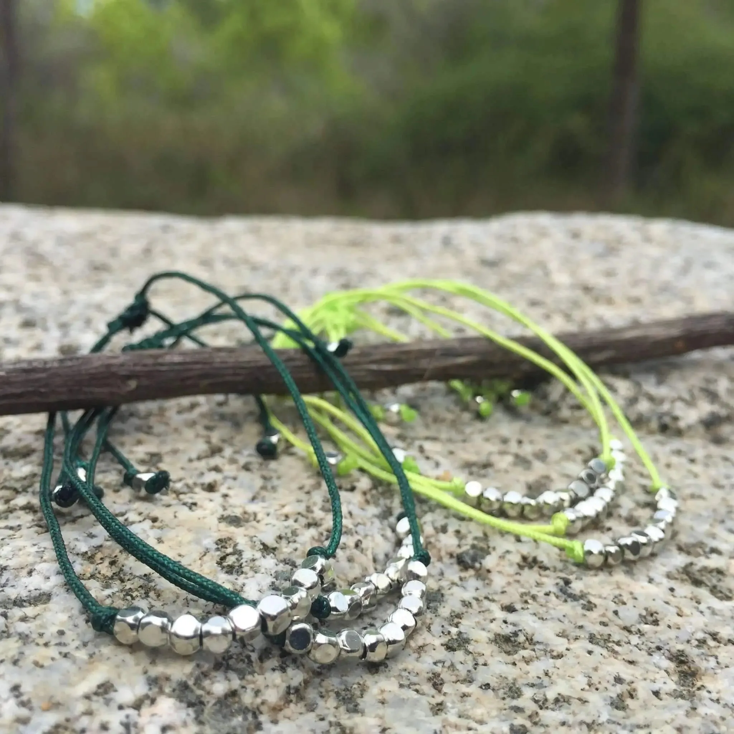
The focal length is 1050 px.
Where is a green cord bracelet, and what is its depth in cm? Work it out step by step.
Location: (588, 395)
Endpoints: (329, 295), (658, 542)
Span in pixels = sqrt((658 - 329)^2 + (542 - 295)^2) = 411 px
True span ≈ 5.9 cm
Distance = focal length * true span / span in pixels = 1050 * 5.9 / 411 = 15.1 cm
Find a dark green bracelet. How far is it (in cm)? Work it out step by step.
Location: (316, 566)
Endpoints: (93, 348), (381, 657)
Span in pixels = sqrt((381 - 93)^2 + (657 - 348)^2) = 422 px
True span ≈ 4.5 cm
Distance = focal length * true span / span in pixels = 1050 * 4.5 / 422 = 11.2 cm
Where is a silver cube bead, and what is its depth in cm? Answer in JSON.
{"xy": [185, 635], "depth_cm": 10.4}
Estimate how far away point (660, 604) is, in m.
0.125
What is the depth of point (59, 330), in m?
0.170
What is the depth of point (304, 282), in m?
0.201
